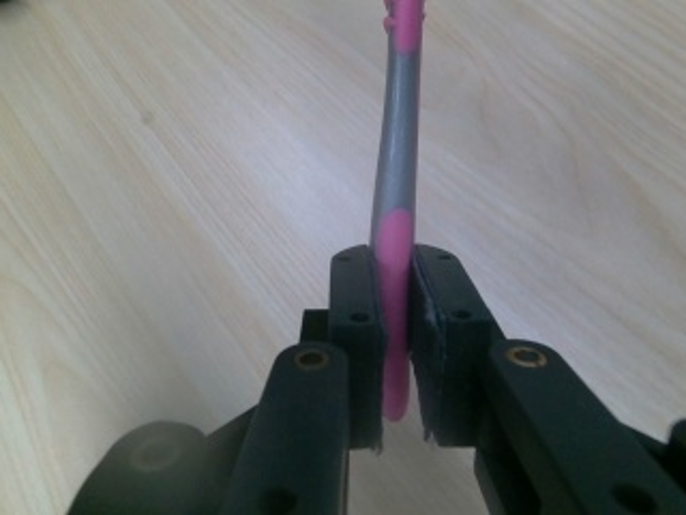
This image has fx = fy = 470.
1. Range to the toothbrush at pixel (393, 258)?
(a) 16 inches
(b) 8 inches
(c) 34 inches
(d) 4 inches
d
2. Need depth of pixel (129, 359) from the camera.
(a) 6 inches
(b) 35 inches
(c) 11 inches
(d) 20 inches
a
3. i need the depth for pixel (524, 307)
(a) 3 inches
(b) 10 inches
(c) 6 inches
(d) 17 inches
c
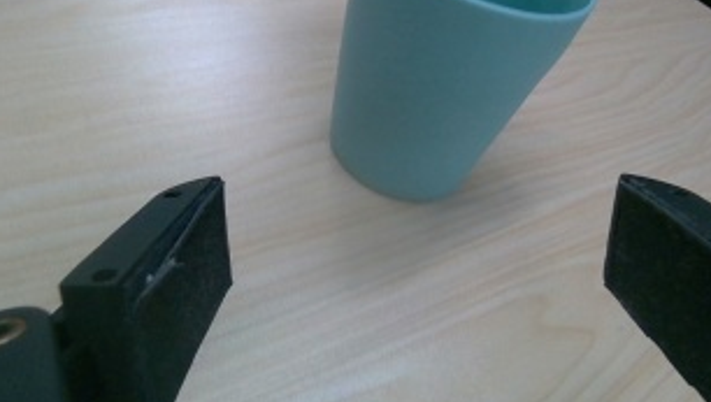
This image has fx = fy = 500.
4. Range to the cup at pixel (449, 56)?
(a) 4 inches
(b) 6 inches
b
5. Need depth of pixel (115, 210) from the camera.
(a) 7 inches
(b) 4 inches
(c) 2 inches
a
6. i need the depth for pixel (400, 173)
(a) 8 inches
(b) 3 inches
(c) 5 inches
a
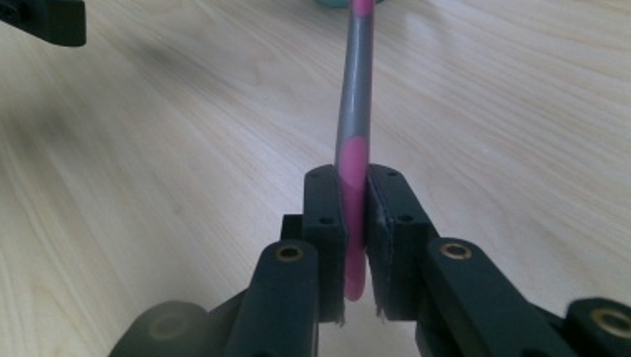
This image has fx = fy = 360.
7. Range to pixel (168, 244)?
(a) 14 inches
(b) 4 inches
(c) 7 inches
c
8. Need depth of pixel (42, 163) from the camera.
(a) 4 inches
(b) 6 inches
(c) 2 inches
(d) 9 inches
d
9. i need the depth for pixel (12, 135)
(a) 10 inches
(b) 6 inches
a
